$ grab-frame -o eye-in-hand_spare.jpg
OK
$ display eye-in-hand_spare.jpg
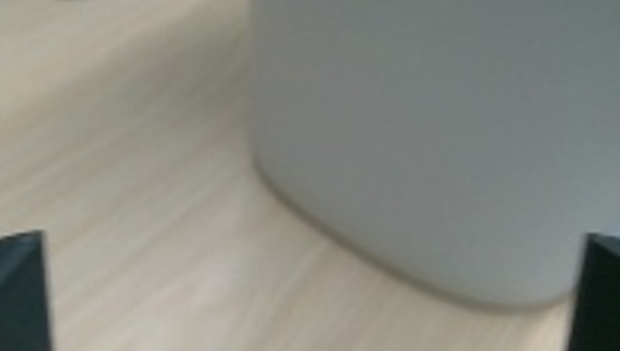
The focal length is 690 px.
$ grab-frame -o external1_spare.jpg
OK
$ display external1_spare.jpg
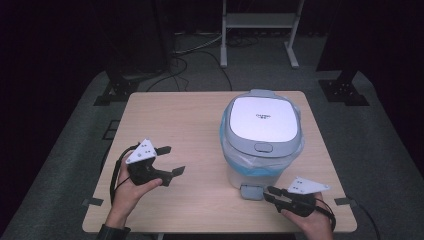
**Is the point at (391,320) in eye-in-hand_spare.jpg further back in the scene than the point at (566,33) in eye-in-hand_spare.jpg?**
yes

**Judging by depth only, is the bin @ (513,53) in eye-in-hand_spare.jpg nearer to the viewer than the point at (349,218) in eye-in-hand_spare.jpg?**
yes

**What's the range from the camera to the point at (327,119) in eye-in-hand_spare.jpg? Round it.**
11 inches

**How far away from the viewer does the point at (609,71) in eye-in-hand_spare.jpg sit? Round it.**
9 inches

